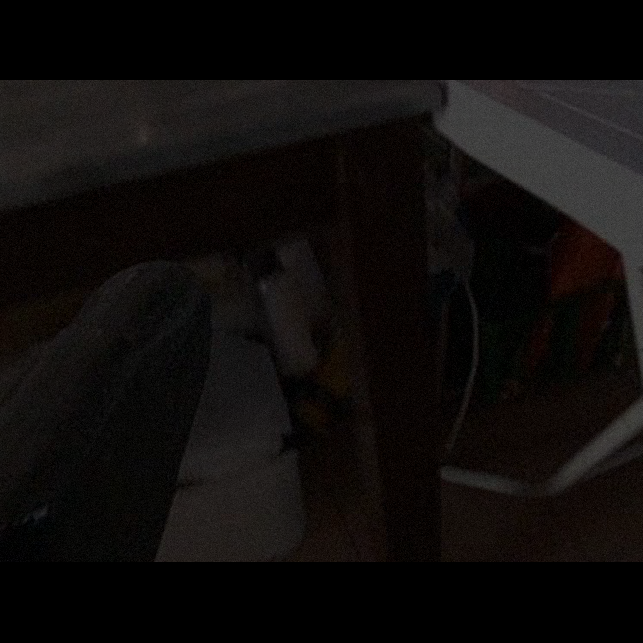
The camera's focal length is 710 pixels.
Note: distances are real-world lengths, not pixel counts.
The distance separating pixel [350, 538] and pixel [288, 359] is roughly 27.7cm.
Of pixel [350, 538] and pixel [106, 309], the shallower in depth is pixel [106, 309].
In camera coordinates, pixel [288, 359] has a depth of 103.5cm.
